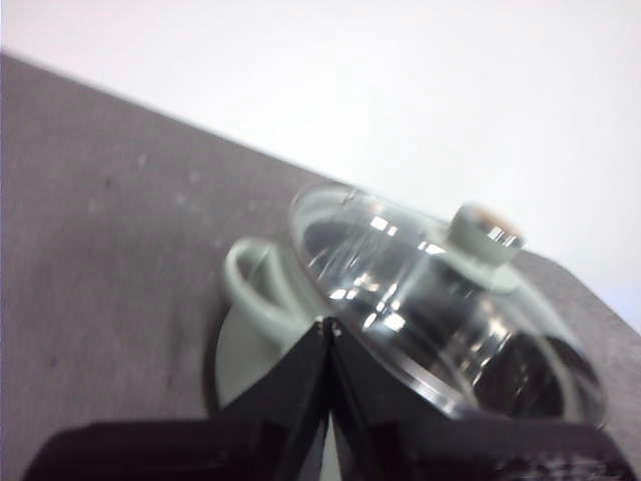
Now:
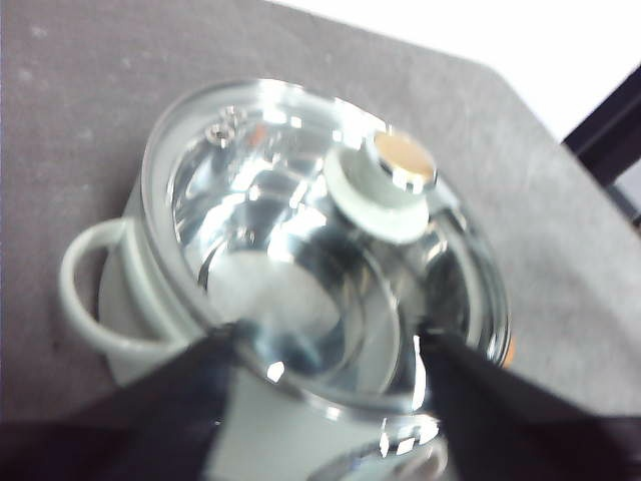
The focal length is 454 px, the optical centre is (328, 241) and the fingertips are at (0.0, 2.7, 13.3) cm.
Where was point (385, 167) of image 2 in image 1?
[481, 226]
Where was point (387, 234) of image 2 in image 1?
[484, 279]
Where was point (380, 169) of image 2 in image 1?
[477, 229]
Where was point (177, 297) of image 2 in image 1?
[309, 280]
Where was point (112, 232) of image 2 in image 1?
[258, 252]
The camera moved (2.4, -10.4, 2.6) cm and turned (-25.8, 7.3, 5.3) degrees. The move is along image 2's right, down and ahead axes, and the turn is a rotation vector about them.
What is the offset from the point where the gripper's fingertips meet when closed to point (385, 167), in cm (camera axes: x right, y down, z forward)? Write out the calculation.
In image 1: (481, 226)
Lens distortion: small
With the camera's turn undone = (481, 226) rotated by (25.8, -7.3, -5.3) degrees = (421, -6)
Parallax in y = -6 - 167 = -173 px
Pixels from centre = -6 - 241 = -247 px
Depth = (focal length * move down - pixels from centre * move ahead) / parallax = (454 * (-10.4) - (-247) * 2.6) / (-173) = (-4721.6 - (-642.2)) / (-173) = -4079.4 / (-173) = 23.6 cm
Right of the camera = (x - centre x) * depth / focal length = (385 - 328) * 23.6 / 454 = 3.0 cm
Down from the camera = (y - centre y) * depth / focal length = (167 - 241) * 23.6 / 454 = -3.8 cm
From the fingertips = (right, down, depth) - fingertips = (3.0, -3.8, 23.6) - (0.0, 2.7, 13.3) = (3.0, -6.5, 10.3) cm
Between the fingers? no
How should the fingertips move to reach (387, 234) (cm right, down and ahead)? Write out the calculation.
In image 1: (484, 279)
Lens distortion: small
With the camera's turn undone = (484, 279) rotated by (25.8, -7.3, -5.3) degrees = (423, 56)
Parallax in y = 56 - 234 = -178 px
Pixels from centre = 56 - 241 = -185 px
Depth = (focal length * move down - pixels from centre * move ahead) / parallax = (454 * (-10.4) - (-185) * 2.6) / (-178) = (-4721.6 - (-481)) / (-178) = -4240.6 / (-178) = 23.8 cm
Right of the camera = (x - centre x) * depth / focal length = (387 - 328) * 23.8 / 454 = 3.1 cm
Down from the camera = (y - centre y) * depth / focal length = (234 - 241) * 23.8 / 454 = -0.4 cm
From the fingertips = (right, down, depth) - fingertips = (3.1, -0.4, 23.8) - (0.0, 2.7, 13.3) = (3.1, -3.1, 10.5) cm
Between the fingers? no
